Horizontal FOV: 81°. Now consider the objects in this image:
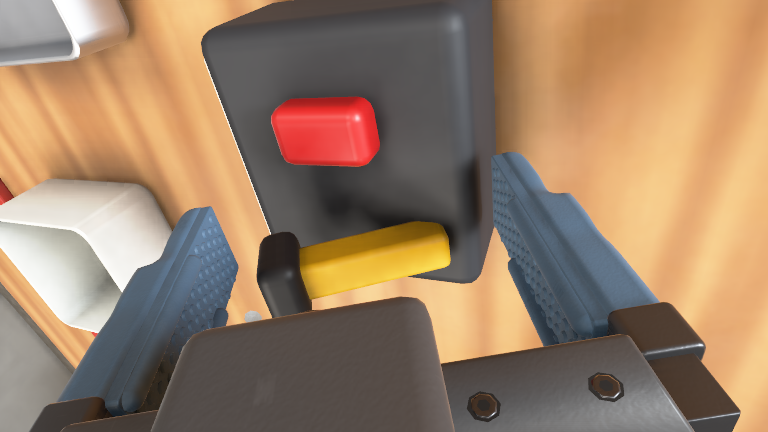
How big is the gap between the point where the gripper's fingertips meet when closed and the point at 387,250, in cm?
1.7

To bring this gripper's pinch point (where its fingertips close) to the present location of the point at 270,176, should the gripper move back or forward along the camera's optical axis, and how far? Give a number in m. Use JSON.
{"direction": "forward", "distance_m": 0.027}

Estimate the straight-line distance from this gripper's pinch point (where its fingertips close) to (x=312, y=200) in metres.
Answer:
0.03

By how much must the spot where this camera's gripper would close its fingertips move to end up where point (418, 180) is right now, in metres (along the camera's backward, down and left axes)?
(-0.002, -0.012, -0.022)

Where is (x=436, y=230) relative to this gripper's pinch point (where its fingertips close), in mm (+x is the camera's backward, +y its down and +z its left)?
(-7, 6, -29)

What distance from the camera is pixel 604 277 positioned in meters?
0.09

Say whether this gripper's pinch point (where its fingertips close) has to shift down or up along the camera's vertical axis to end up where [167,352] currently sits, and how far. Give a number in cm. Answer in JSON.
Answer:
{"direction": "down", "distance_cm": 3.4}

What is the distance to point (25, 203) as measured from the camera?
30.9 cm

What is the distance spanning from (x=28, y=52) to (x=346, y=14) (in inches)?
8.34

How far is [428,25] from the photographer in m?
0.13

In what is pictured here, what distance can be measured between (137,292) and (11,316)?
165.09 inches

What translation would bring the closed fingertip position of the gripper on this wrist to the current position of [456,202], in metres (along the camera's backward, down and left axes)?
(-0.003, -0.004, -0.035)

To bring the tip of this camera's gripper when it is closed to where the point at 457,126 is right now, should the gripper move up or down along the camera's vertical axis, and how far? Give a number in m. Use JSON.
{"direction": "up", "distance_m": 0.028}

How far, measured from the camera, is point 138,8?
227 mm

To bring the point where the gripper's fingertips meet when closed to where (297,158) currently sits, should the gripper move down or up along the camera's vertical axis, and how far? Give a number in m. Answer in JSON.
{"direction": "up", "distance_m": 0.020}

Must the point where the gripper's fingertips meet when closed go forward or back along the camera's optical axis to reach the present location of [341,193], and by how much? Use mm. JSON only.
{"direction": "forward", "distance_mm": 19}

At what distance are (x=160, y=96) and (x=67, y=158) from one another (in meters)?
0.12

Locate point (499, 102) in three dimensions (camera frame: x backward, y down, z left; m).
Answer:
(-0.190, -0.048, -0.049)

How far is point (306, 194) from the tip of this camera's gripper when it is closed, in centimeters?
3.5

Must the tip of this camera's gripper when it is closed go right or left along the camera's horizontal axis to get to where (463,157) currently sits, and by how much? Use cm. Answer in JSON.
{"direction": "right", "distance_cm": 3.6}
